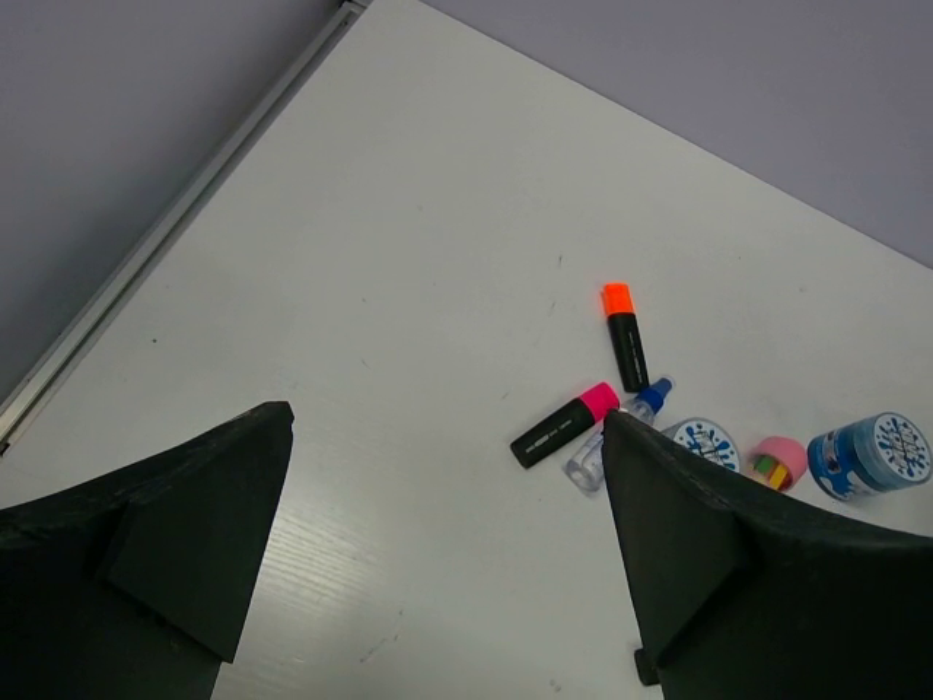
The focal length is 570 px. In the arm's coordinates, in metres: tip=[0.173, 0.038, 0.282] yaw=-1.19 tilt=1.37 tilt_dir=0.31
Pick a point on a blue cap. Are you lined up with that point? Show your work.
Blue cap: pixel (659, 390)
Spot straight below the gripper: (336, 560)
Gap right in the image ≈ 0.254 m
Gap up in the image ≈ 0.146 m
Image right, in the arm's axes = (cos(yaw), sin(yaw)) = (cos(-1.19), sin(-1.19)) = (0.372, -0.928)
Image up, in the arm's axes = (-sin(yaw), cos(yaw)) = (0.928, 0.372)
Move = gap right × image right + gap up × image up = 0.254 × (0.372, -0.928) + 0.146 × (0.928, 0.372) = (0.230, -0.181) m
New position = tip + move = (0.173, 0.038) + (0.230, -0.181) = (0.403, -0.143) m
Distance to move = √(0.230² + (-0.181)²) = 0.293 m
Lined up (within 0.02 m)? 0.293 ≥ 0.02, so no
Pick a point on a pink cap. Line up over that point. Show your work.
Pink cap: pixel (785, 451)
Spot straight below the gripper: (336, 560)
Gap right in the image ≈ 0.357 m
Gap up in the image ≈ 0.096 m
Image right, in the arm's axes = (cos(yaw), sin(yaw)) = (cos(-1.19), sin(-1.19)) = (0.372, -0.928)
Image up, in the arm's axes = (-sin(yaw), cos(yaw)) = (0.928, 0.372)
Move = gap right × image right + gap up × image up = 0.357 × (0.372, -0.928) + 0.096 × (0.928, 0.372) = (0.222, -0.296) m
New position = tip + move = (0.173, 0.038) + (0.222, -0.296) = (0.395, -0.258) m
Distance to move = √(0.222² + (-0.296)²) = 0.370 m
Lined up before moving (within 0.02 m)? 0.370 ≥ 0.02, so no
